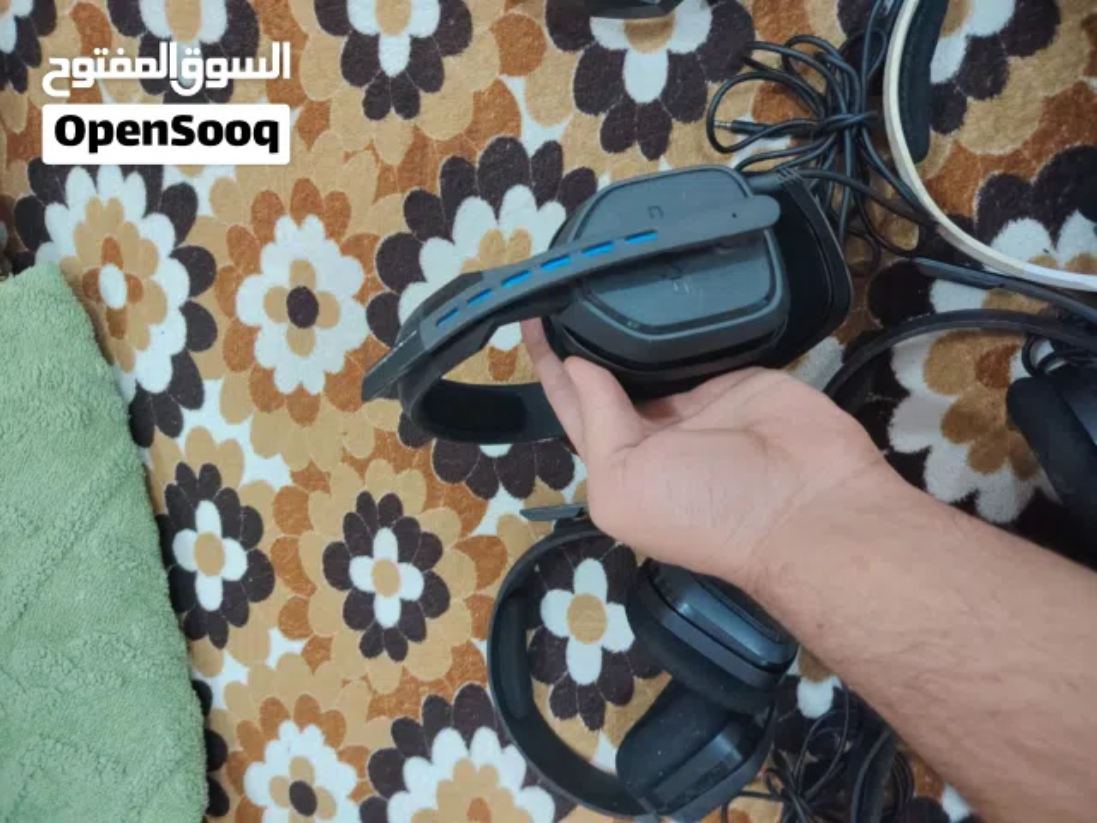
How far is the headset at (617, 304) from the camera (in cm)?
38.5
